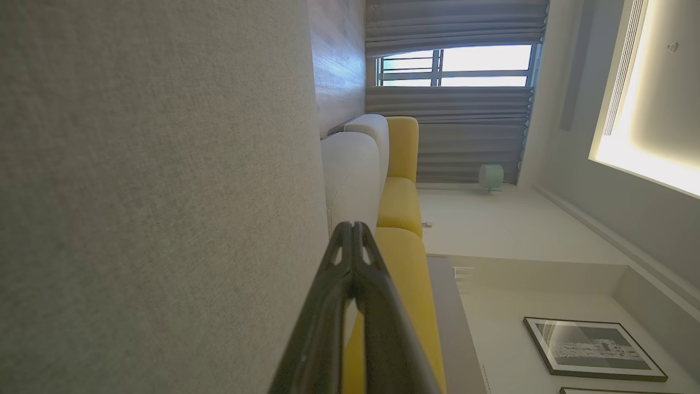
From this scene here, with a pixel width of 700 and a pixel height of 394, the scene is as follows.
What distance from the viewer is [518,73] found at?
3192 mm

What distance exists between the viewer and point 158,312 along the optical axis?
12.0 centimetres

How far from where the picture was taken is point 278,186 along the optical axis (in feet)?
0.749

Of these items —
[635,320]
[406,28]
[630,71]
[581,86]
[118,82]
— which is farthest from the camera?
[406,28]

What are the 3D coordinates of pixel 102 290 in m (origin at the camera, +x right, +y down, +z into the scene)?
(-0.094, 0.031, 0.097)

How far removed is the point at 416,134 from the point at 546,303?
6.049 feet

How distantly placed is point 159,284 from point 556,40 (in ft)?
13.441

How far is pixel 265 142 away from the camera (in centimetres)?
20.5

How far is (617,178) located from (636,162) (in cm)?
18.9

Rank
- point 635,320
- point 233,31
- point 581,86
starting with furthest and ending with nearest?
1. point 581,86
2. point 635,320
3. point 233,31

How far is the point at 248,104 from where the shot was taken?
181 mm

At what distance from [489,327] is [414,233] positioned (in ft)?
2.509

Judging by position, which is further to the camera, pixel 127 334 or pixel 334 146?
pixel 334 146

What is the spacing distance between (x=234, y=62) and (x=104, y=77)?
8.6 cm

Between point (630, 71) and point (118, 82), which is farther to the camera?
point (630, 71)

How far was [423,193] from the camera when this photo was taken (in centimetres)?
334.6

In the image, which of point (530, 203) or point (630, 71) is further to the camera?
point (530, 203)

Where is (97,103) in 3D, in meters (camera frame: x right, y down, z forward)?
(-0.091, -0.038, 0.093)

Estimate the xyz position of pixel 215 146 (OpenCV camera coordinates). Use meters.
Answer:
(-0.077, -0.035, 0.152)

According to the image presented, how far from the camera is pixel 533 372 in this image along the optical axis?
1.389m

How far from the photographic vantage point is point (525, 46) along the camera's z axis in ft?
10.116

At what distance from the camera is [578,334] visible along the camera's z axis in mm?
1591

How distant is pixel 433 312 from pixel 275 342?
104.7 centimetres
